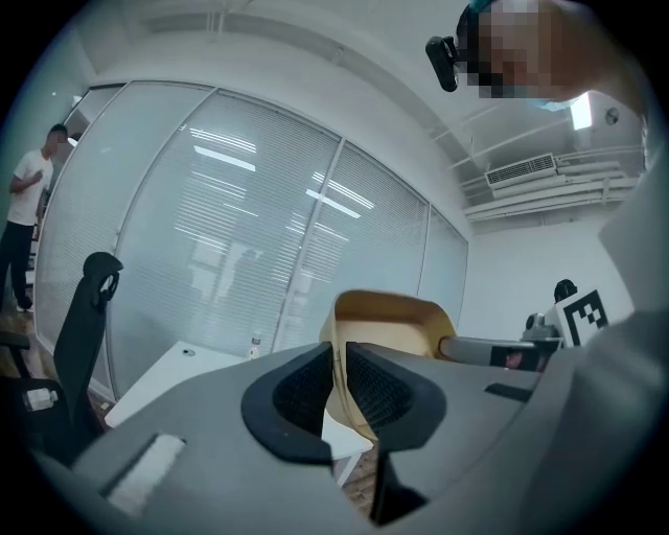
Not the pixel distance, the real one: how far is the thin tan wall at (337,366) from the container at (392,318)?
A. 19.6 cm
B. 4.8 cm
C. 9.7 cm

C

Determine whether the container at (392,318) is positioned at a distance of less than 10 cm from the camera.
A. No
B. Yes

A

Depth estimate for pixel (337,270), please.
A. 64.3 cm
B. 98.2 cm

B

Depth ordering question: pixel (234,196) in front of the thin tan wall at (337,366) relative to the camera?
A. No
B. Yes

A

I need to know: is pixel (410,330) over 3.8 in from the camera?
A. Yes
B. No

A

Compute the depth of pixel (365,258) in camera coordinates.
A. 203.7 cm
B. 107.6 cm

B

